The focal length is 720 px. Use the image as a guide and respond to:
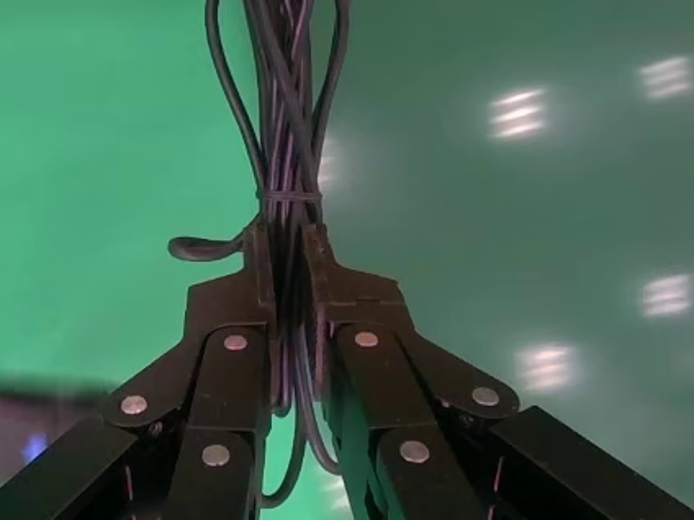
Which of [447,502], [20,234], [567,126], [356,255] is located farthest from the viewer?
[567,126]

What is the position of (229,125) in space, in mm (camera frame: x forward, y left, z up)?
(414, 70, 80)

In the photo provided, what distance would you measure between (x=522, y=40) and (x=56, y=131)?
0.375m

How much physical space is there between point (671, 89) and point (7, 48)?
0.580 metres

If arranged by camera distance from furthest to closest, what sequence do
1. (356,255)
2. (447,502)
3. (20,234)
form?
(356,255), (20,234), (447,502)

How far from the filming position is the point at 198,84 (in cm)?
39.7

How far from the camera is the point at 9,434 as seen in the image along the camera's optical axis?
34.5cm

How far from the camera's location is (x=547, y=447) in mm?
97

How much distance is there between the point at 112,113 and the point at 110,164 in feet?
0.088

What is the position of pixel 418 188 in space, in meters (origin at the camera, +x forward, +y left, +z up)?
(0.519, -0.048, 0.051)

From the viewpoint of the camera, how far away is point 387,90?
48.9 centimetres

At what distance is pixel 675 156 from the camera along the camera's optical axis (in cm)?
70.8

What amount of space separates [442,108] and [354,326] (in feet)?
1.404

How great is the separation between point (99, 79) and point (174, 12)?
0.059 meters

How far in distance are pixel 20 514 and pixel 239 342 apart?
45 mm

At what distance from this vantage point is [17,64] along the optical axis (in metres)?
0.329

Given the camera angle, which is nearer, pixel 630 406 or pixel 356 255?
pixel 356 255

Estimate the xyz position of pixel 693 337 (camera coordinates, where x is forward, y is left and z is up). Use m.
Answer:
(0.747, -0.330, -0.075)

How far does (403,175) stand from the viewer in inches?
20.06

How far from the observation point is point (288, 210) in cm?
14.7

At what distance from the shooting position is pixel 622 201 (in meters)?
0.681

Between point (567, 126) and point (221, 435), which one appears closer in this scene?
point (221, 435)

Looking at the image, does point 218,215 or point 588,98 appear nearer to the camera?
point 218,215
